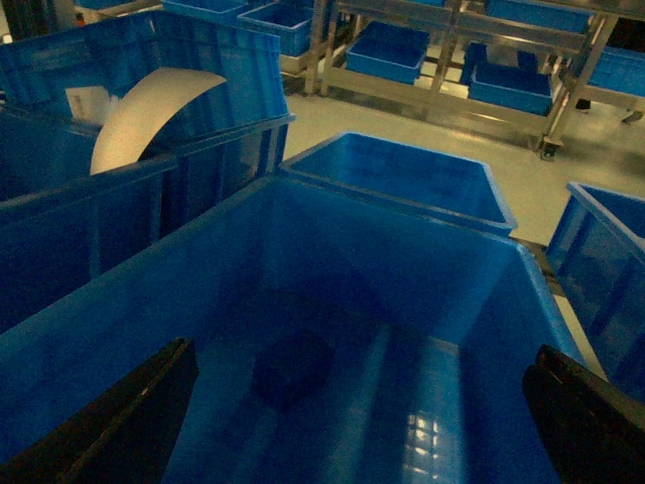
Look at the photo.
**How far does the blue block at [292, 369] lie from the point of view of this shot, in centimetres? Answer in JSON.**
{"estimate_cm": 38}

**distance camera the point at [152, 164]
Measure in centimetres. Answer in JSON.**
{"estimate_cm": 46}

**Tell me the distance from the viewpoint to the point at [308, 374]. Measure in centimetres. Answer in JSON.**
{"estimate_cm": 39}

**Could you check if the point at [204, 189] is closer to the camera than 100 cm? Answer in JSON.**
{"estimate": true}

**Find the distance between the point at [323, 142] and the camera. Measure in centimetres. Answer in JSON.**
{"estimate_cm": 74}

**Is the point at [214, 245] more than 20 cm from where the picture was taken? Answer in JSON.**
{"estimate": true}

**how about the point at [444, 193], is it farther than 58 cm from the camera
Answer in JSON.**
{"estimate": true}

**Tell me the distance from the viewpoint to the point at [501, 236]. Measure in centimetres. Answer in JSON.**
{"estimate_cm": 48}

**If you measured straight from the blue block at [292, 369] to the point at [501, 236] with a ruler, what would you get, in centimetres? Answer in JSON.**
{"estimate_cm": 29}

